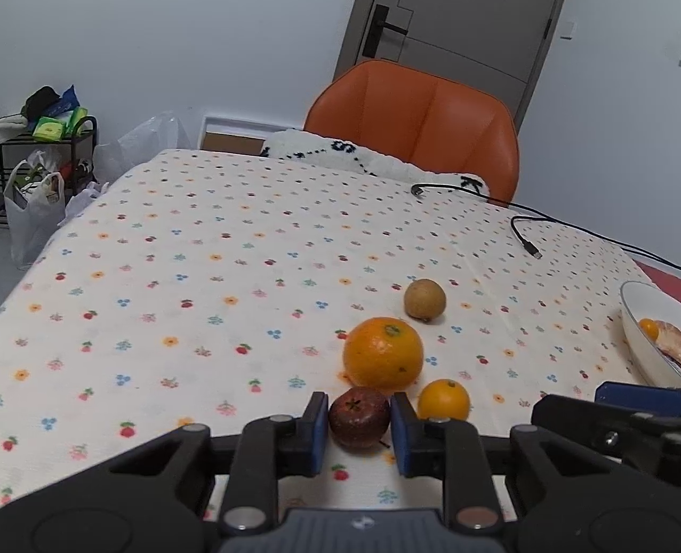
What distance separates the big orange seen at (x=382, y=353) from the brown fruit seen at (x=424, y=299)?

Best guess: 3.1 inches.

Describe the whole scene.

A black gripper reaches over a table with a patterned cloth, with a dark reddish-brown round fruit between its jaws. An orange, a smaller orange fruit and a brown round fruit sit nearby, and a black cable and a white bowl are toward the right. Behind the table are an orange-brown chair, a grey door and a small rack with bags.

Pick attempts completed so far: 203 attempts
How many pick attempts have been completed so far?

203 attempts

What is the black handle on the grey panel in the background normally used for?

Opening a door

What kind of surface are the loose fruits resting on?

They are on a table covered with a white cloth printed with small colourful fruits and flowers.

Depth estimate for the brown fruit seen at (x=424, y=299), please.

Roughly 9.6 inches.

Pick the farther one: the dark red fruit seen at (x=359, y=416) or the chair seen at (x=414, y=116).

The chair is farther.

